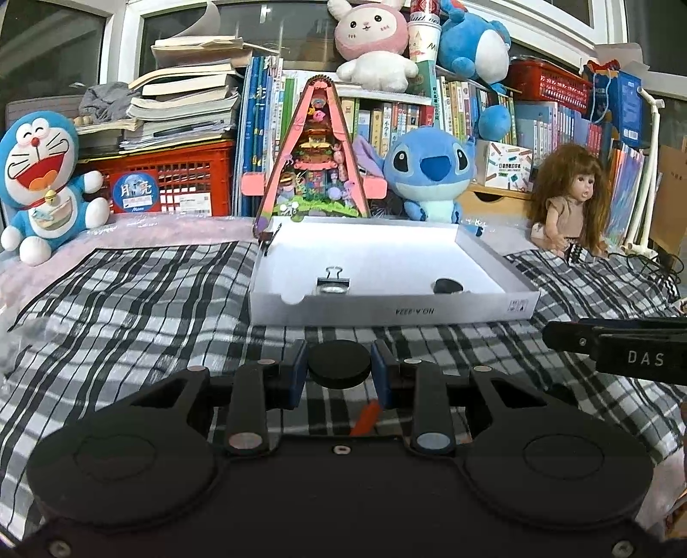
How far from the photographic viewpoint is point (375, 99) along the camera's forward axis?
54.2 cm

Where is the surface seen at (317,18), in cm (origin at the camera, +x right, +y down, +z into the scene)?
(-6.2, -65.0, 63.8)

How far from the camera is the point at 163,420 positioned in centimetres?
5.9

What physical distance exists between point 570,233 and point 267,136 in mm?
619

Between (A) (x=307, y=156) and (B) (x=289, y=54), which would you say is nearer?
(A) (x=307, y=156)

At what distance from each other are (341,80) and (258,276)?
19.60 inches

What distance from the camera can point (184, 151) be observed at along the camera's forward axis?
0.468 m

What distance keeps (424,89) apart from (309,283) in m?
0.473

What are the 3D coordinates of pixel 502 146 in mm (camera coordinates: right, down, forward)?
(330, -254, 563)

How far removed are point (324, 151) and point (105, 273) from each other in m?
0.349

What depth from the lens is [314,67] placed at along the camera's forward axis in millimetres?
716

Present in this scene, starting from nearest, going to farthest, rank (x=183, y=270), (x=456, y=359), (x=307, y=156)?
(x=456, y=359) < (x=183, y=270) < (x=307, y=156)

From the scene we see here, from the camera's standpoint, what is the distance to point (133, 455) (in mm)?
46

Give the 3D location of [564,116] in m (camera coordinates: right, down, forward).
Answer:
(0.532, -0.365, 0.559)

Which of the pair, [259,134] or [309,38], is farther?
[309,38]

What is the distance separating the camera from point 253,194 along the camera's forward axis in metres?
0.485

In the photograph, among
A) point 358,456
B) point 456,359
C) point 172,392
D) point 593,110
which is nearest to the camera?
point 358,456

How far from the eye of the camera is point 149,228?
455 millimetres

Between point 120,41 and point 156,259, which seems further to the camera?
point 120,41

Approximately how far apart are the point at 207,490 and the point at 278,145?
0.555m

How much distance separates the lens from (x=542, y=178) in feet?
1.760

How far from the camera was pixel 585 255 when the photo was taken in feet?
1.634

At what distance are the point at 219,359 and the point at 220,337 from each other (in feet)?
0.083
